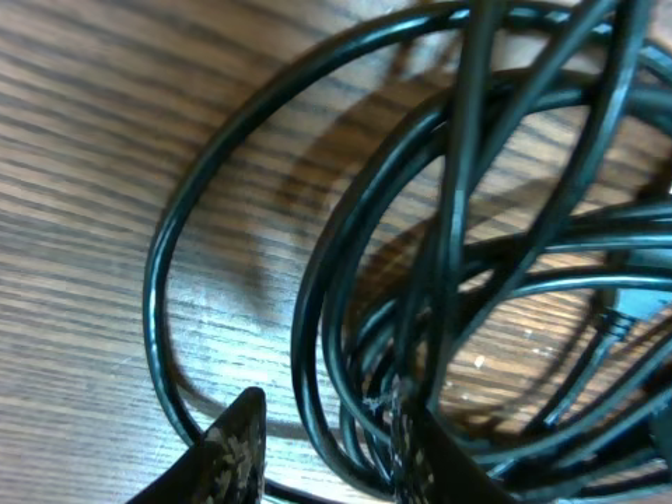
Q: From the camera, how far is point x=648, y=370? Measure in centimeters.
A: 12.1 centimeters, roughly.
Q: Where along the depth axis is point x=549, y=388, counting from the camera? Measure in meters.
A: Roughly 0.127 meters from the viewpoint.
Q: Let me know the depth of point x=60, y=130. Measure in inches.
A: 3.4 inches, roughly.
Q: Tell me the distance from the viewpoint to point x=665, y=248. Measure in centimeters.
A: Its depth is about 9.5 centimeters.
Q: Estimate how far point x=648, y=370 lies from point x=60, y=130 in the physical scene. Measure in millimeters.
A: Approximately 152 millimeters.
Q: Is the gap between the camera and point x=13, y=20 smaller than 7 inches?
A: yes
